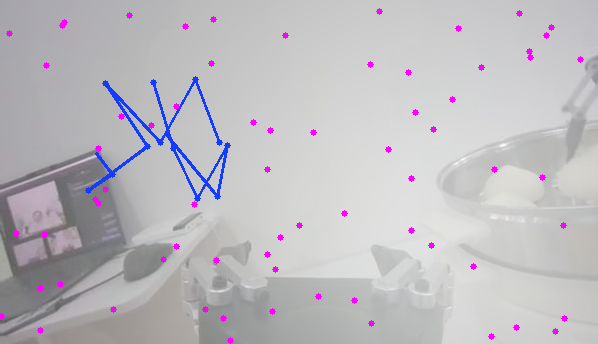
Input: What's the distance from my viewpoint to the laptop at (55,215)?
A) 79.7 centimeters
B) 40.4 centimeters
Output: A
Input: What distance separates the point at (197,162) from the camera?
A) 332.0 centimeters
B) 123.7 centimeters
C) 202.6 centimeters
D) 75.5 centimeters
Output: D
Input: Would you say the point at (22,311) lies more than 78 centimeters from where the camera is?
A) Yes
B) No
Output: B
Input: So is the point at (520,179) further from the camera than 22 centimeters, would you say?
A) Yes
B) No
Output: A
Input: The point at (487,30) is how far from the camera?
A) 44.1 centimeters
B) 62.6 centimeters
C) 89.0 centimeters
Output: B
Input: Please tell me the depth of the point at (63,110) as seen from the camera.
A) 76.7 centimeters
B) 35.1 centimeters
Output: A
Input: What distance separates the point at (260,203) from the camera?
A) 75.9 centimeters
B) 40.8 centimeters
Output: A
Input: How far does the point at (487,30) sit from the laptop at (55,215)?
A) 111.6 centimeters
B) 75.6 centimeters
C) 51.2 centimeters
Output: A
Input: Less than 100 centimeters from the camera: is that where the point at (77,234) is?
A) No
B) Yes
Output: B
